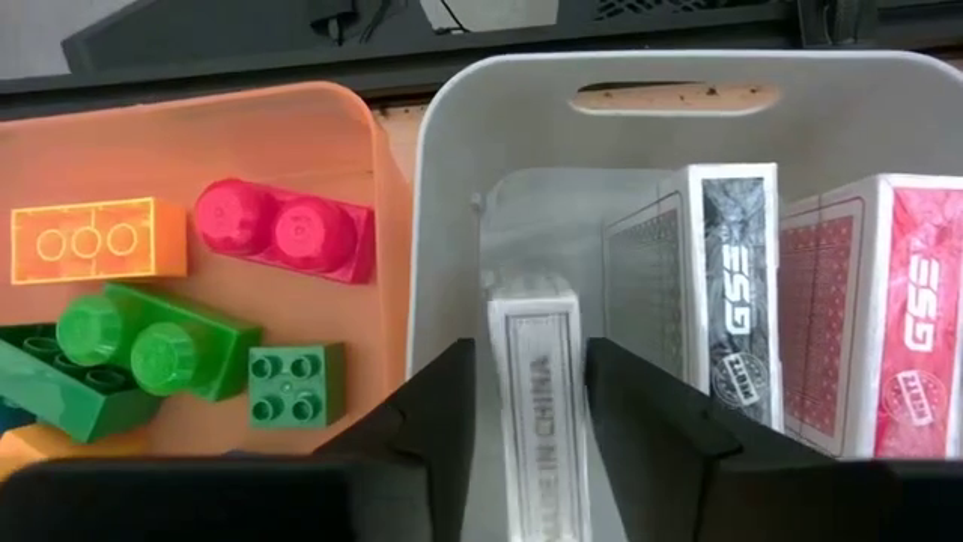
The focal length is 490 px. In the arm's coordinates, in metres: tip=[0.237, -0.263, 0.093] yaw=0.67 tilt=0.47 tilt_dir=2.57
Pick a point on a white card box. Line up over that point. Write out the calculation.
White card box: pixel (530, 378)
Going straight down, the gripper lands at: (531, 355)
Offset right in the image ≈ 0.000 m
Offset up in the image ≈ -0.004 m
Image right, in the arm's axes = (cos(yaw), sin(yaw)) = (cos(0.67), sin(0.67)) = (0.784, 0.621)
Image up, in the arm's axes = (-sin(yaw), cos(yaw)) = (-0.621, 0.784)
Move = offset right × image right + offset up × image up = 0.000 × (0.784, 0.621) + (-0.004) × (-0.621, 0.784) = (0.002, -0.003) m
Target = tip + move = (0.237, -0.263) + (0.002, -0.003) = (0.239, -0.266) m
Distance to move = √(0.002² + (-0.003)²) = 0.004 m
Lined up before the move (within 0.02 m)? 0.004 < 0.02, so yes
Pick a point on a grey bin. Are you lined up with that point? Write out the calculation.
Grey bin: pixel (453, 181)
Going straight down, the gripper lands at: (531, 355)
Offset right in the image ≈ -0.026 m
Offset up in the image ≈ 0.051 m
Image right, in the arm's axes = (cos(yaw), sin(yaw)) = (cos(0.67), sin(0.67)) = (0.784, 0.621)
Image up, in the arm's axes = (-sin(yaw), cos(yaw)) = (-0.621, 0.784)
Move = offset right × image right + offset up × image up = -0.026 × (0.784, 0.621) + 0.051 × (-0.621, 0.784) = (-0.052, 0.024) m
Target = tip + move = (0.237, -0.263) + (-0.052, 0.024) = (0.185, -0.239) m
Distance to move = √((-0.052)² + 0.024²) = 0.057 m
Lined up (within 0.02 m)? 0.057 ≥ 0.02, so no
